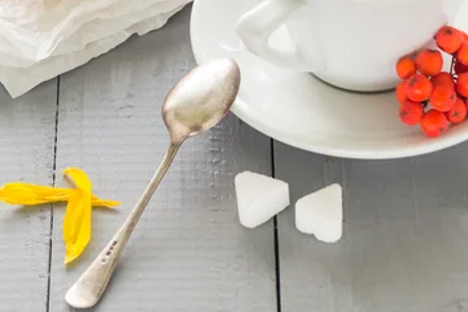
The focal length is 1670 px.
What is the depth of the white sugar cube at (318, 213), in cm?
65.8
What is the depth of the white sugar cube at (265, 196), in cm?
66.3
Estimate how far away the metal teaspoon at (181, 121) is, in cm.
66.9
